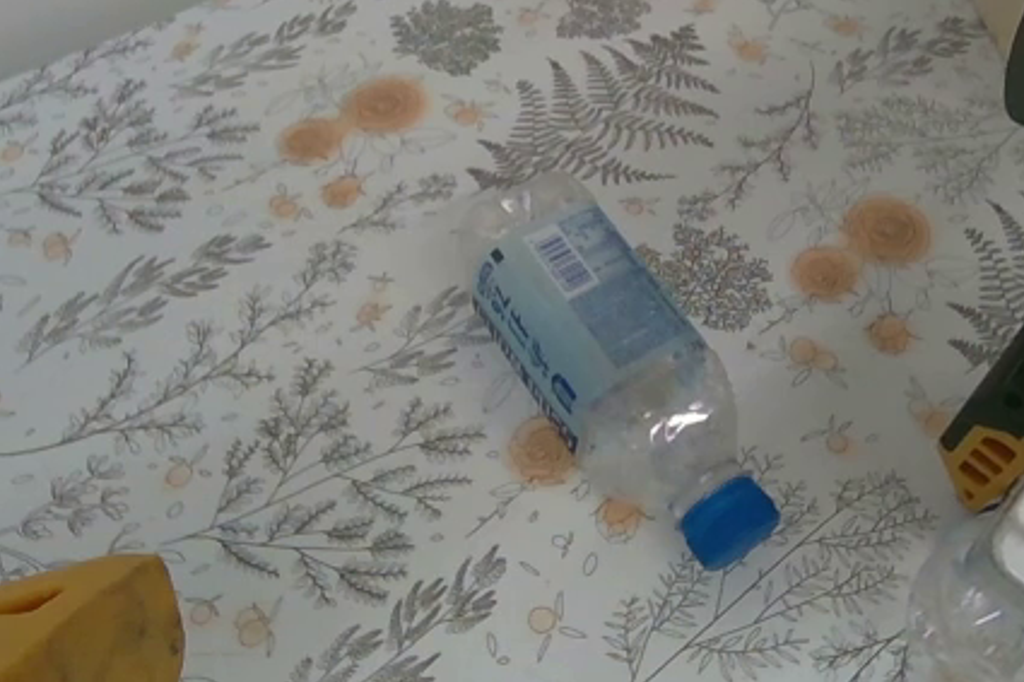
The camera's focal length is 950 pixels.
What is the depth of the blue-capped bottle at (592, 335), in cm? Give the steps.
Physical size ≈ 16.8 cm
Opposite edges: (487, 197), (754, 548)
Size in pixels = sqrt((754 - 487)^2 + (548 - 197)^2) = 441 px
Distance = focal length * physical size / size in pixels = 950 * 16.8 / 441 = 36.2 cm
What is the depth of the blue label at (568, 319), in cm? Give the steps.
Physical size ≈ 6.1 cm
Opposite edges: (512, 363), (639, 264)
Size in pixels = sqrt((639 - 512)^2 + (363 - 264)^2) = 161 px
Distance = focal length * physical size / size in pixels = 950 * 6.1 / 161 = 36.0 cm
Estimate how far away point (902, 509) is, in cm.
35.9
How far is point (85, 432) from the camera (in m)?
0.370
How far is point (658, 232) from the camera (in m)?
0.434
